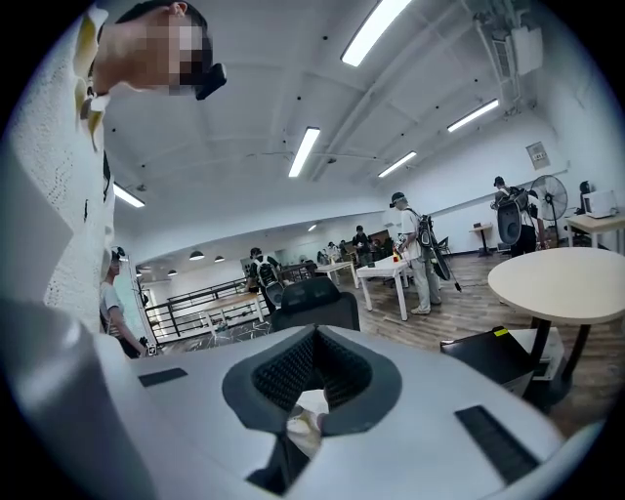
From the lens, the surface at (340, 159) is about 393.9 cm away.
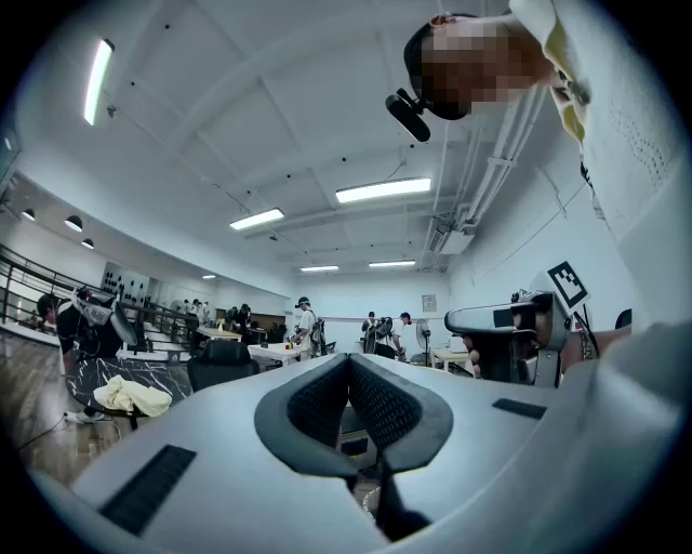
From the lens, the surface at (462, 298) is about 438.1 cm away.
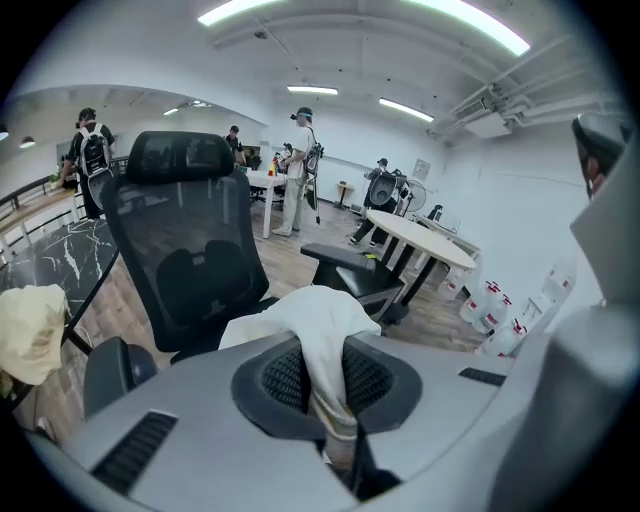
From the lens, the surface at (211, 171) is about 45.6 cm away.
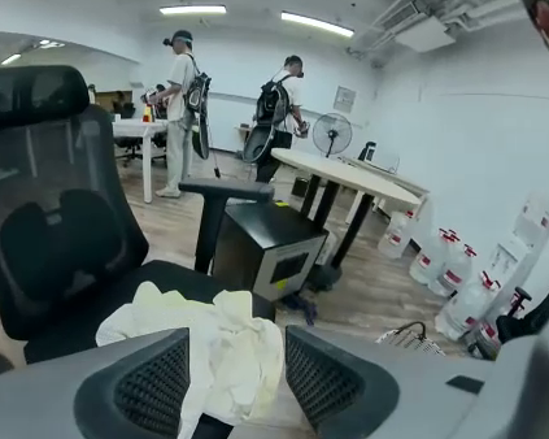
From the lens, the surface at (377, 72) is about 464.3 cm away.
